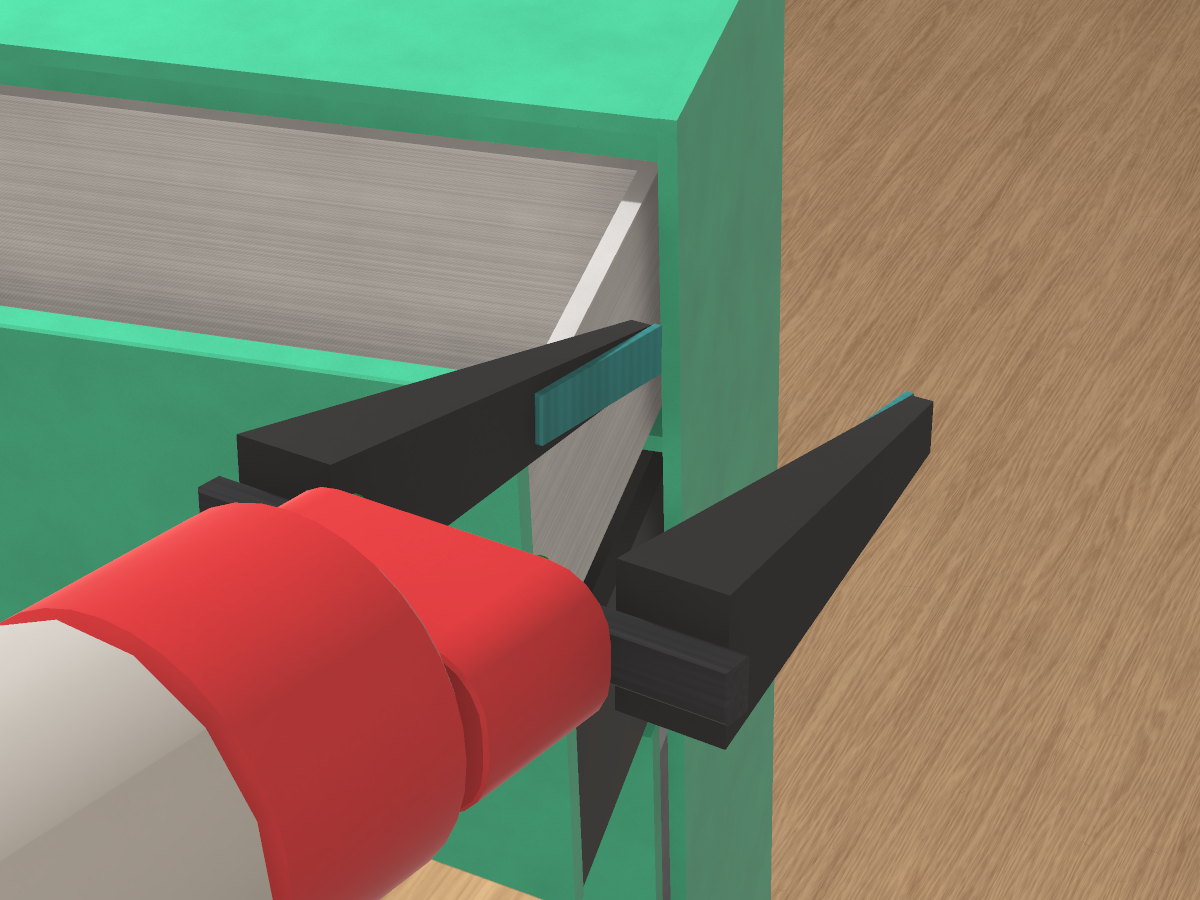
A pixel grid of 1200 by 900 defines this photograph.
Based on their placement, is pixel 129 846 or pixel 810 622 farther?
pixel 810 622

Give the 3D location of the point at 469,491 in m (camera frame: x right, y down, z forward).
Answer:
(-0.022, 0.007, 0.433)

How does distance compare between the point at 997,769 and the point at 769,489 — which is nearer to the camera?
the point at 769,489

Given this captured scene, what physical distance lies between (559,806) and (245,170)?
28.9cm

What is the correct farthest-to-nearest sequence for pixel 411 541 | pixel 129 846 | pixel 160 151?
pixel 160 151 → pixel 411 541 → pixel 129 846

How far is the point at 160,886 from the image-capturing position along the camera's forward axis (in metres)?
0.302

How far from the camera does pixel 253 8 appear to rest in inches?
41.58

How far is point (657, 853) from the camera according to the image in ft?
3.928

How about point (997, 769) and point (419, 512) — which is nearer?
point (419, 512)

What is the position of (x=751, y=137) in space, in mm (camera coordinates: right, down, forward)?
(65, -134, 1114)

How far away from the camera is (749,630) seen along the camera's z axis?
0.373 m

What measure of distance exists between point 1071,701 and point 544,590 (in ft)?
4.898

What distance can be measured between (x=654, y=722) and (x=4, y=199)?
0.790 m

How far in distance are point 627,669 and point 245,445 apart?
0.077 meters

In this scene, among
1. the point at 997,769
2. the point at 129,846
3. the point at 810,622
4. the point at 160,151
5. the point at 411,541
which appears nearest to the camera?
the point at 129,846

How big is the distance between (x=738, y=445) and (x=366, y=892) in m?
0.854

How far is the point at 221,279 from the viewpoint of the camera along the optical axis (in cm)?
110.4

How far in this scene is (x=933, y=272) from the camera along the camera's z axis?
2253 mm

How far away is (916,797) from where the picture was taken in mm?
1740

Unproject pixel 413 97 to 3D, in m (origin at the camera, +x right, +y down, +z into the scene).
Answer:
(-0.071, -0.135, 0.999)

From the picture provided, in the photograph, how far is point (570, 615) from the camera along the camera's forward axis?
0.364m

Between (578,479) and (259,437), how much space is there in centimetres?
55.4

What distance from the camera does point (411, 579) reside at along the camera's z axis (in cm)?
36.5
